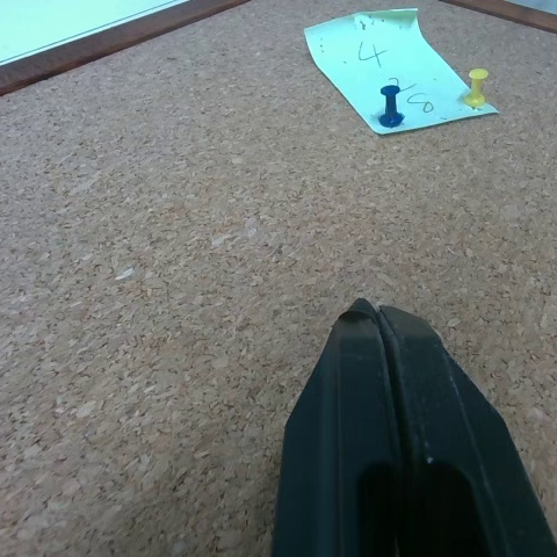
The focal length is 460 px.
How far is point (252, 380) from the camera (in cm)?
9.8
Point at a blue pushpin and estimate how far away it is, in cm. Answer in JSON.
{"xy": [391, 118], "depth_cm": 16.3}
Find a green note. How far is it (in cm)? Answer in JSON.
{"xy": [366, 51], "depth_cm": 20.2}
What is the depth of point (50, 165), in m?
0.142
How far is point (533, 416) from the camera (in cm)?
9.6
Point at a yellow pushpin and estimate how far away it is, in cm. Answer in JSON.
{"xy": [474, 99], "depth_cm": 17.5}
